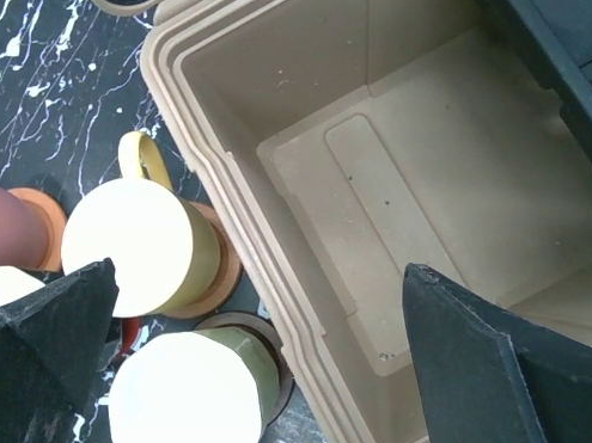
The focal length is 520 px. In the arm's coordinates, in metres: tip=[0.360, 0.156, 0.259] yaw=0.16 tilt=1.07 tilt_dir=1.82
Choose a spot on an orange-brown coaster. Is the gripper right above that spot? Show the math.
Orange-brown coaster: at (36, 198)
Spot straight below the gripper: (293, 287)
Offset right in the picture ~ -0.233 m
Offset up in the picture ~ 0.084 m
Picture right, in the arm's axes = (cos(yaw), sin(yaw)) = (cos(0.16), sin(0.16)) = (0.987, 0.159)
Picture up, in the arm's axes = (-sin(yaw), cos(yaw)) = (-0.159, 0.987)
Move = offset right * picture right + offset up * picture up = -0.233 * (0.987, 0.159) + 0.084 * (-0.159, 0.987) = (-0.243, 0.046) m
Goal = tip + move = (0.360, 0.156) + (-0.243, 0.046) = (0.117, 0.202) m
Distance to move = sqrt((-0.243)**2 + 0.046**2) = 0.247 m
Lined up (within 0.02 m)? 0.247 >= 0.02, so no
